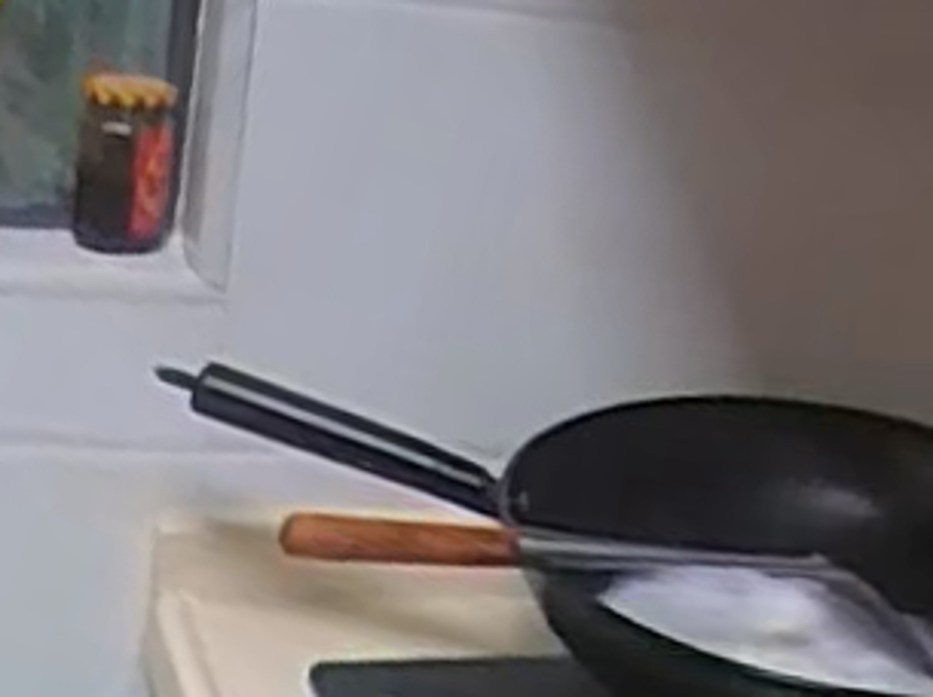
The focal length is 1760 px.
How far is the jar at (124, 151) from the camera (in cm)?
118.9
